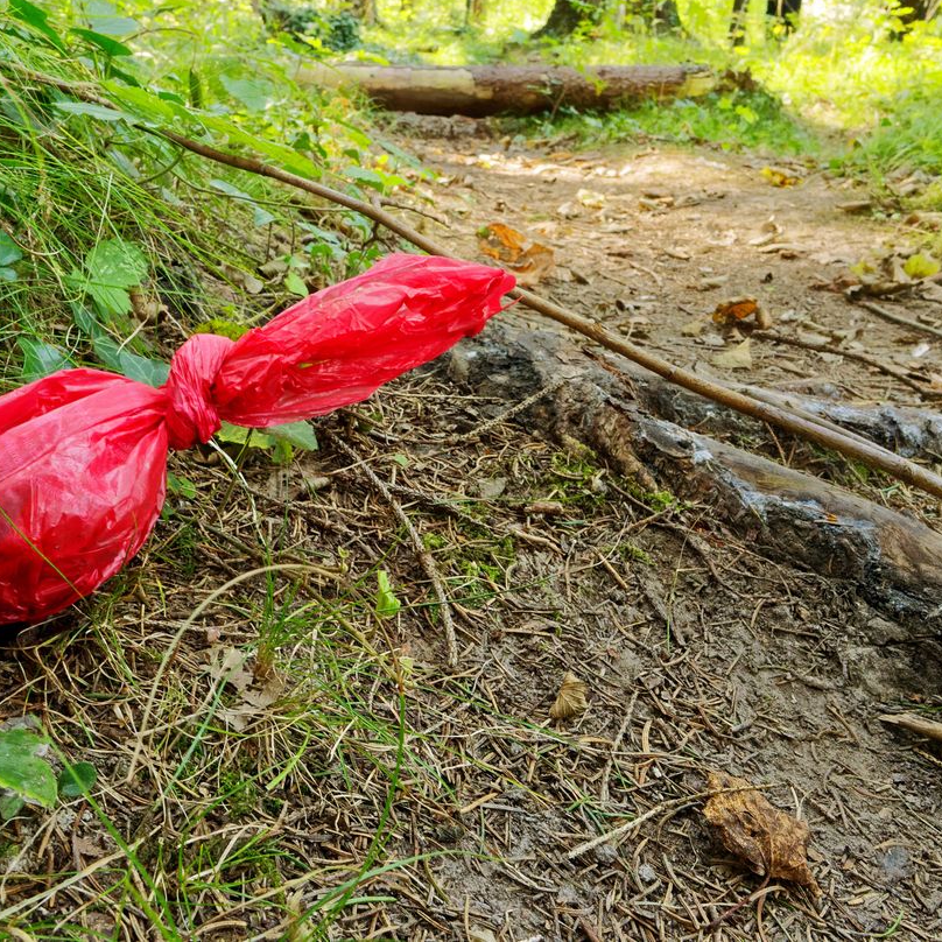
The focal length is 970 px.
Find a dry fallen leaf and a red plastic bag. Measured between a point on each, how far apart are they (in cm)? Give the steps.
Dry fallen leaf: pixel (758, 830), depth ~ 29.1 cm
Red plastic bag: pixel (113, 443), depth ~ 29.9 cm
Gap across the image ~ 22.7 cm
Depth gap = 29.9 - 29.1 = 0.8 cm
Distance = sqrt(gap across the image**2 + depth gap**2) = sqrt(22.7**2 + 0.8**2) = 22.7 cm
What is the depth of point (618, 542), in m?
0.40
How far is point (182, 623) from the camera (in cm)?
31.3
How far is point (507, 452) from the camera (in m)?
0.44
